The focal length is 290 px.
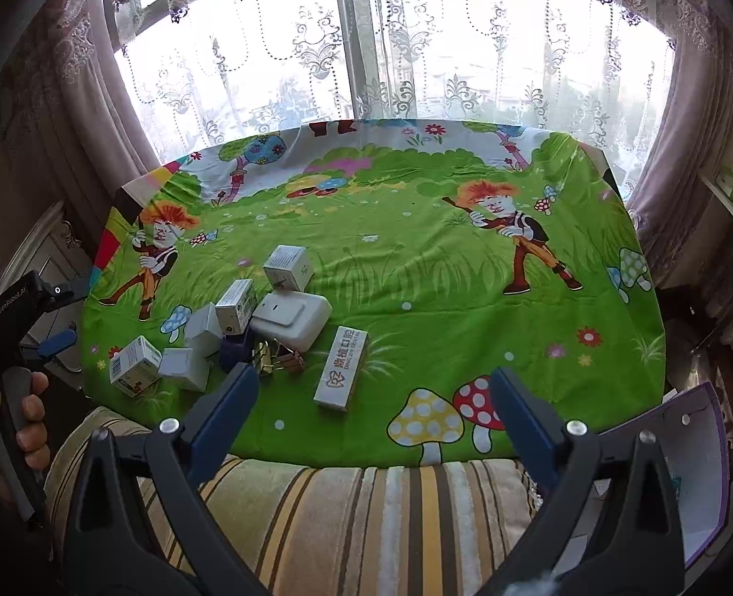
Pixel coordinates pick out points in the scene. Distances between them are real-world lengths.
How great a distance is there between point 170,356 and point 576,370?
415 mm

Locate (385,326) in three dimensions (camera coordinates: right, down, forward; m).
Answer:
(0.019, 0.029, 0.295)

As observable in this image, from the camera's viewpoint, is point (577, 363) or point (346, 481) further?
point (577, 363)

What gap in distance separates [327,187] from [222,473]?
0.46 m

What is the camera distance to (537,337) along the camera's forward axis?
0.856 ft

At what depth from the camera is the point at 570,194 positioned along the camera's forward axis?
0.35 m

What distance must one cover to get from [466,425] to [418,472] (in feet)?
0.21

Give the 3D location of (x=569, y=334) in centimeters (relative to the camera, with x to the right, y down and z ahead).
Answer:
(21.8, 4.3, 25.5)

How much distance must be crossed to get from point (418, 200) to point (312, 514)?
42.9 centimetres

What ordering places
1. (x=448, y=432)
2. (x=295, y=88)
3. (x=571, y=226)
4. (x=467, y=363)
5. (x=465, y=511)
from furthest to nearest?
(x=295, y=88), (x=571, y=226), (x=467, y=363), (x=448, y=432), (x=465, y=511)

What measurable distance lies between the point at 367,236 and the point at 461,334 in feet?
0.62

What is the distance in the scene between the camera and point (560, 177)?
0.38 m

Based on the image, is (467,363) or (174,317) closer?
(467,363)

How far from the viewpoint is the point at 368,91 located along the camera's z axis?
0.55 m

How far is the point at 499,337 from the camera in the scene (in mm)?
269

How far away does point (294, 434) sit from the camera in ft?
0.77

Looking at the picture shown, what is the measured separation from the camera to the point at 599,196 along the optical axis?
0.29 m

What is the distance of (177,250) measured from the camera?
0.44 meters

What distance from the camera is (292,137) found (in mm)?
566

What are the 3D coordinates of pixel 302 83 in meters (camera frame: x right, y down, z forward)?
(-0.162, -0.518, 0.551)

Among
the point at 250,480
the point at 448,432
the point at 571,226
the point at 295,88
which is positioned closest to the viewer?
the point at 250,480

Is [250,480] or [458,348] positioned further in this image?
[458,348]

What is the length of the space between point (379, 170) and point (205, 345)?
16.52 inches
